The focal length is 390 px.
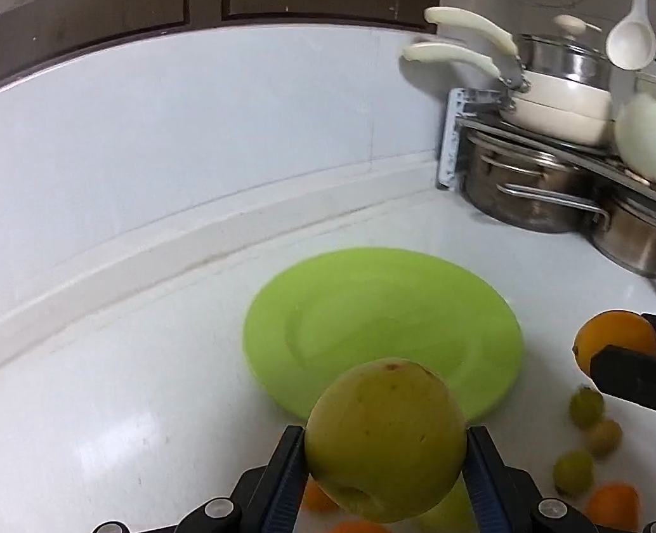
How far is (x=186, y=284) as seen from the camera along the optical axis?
0.39 meters

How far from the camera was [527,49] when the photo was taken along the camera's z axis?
0.43 meters

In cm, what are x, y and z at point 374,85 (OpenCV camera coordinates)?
(5.2, -23.9, 46.8)

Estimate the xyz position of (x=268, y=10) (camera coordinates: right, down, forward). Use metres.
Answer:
(-0.083, -0.317, 0.401)

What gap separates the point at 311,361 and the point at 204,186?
0.23m

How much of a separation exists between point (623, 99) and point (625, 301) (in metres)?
0.35

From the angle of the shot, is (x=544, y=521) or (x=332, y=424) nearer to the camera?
(x=544, y=521)

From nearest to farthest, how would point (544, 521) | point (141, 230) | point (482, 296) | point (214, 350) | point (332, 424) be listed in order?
point (544, 521), point (332, 424), point (214, 350), point (482, 296), point (141, 230)

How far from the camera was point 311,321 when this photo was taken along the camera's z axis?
32.5cm

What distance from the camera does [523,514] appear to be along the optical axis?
0.06 m

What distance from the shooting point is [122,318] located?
1.139ft

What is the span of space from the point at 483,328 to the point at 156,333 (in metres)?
0.29

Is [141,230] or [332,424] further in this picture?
[141,230]

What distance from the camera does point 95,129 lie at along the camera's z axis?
0.30 meters

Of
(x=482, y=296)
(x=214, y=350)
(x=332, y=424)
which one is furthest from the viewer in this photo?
(x=482, y=296)

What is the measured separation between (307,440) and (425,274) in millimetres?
287

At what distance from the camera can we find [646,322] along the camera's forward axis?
0.12 m

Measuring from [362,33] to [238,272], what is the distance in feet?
1.05

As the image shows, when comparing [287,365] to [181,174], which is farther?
[181,174]

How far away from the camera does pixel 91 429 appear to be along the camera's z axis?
0.24 metres

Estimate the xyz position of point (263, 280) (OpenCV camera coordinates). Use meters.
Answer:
(-0.065, 0.013, 0.389)

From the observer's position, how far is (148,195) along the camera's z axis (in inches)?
14.38

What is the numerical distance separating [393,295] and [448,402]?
25.5cm
